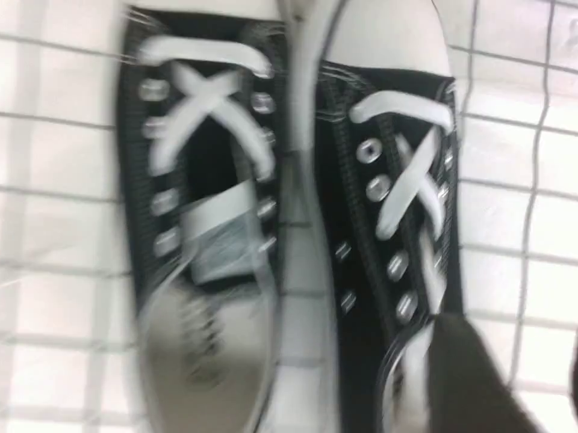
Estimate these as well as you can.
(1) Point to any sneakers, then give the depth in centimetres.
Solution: 391,181, 22.8 centimetres
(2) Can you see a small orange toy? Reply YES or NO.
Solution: NO
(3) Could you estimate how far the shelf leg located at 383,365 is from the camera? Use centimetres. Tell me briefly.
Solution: I can't spot any shelf leg.
